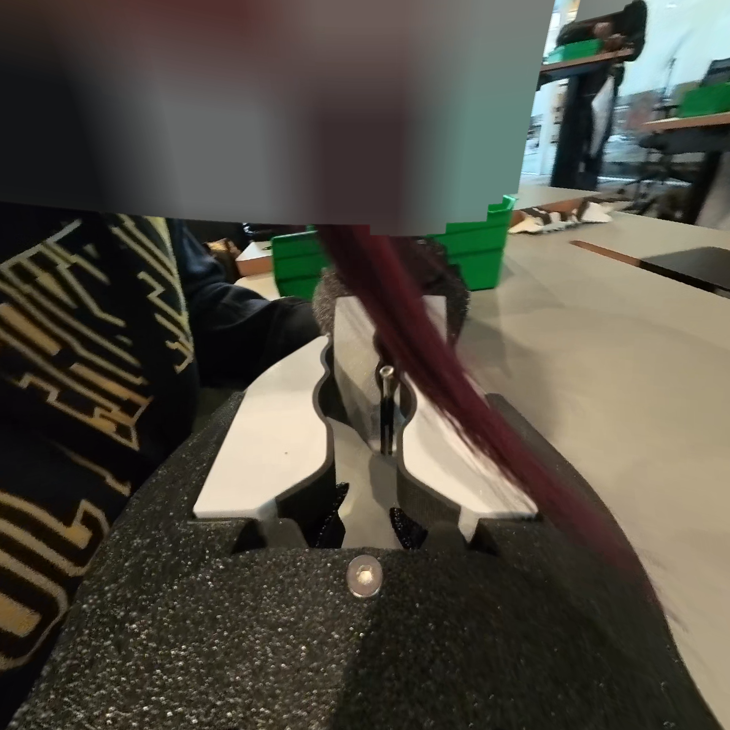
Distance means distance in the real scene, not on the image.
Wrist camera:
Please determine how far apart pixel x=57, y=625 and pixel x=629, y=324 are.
Approx. 42.1 centimetres
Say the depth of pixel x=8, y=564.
Approx. 9.6 centimetres
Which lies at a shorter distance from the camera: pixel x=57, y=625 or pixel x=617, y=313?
Pixel x=57, y=625
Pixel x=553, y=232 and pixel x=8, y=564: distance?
Approx. 71.1 centimetres
